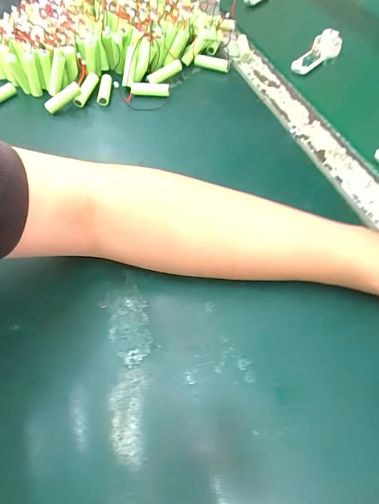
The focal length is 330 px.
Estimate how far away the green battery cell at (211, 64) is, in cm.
46.9
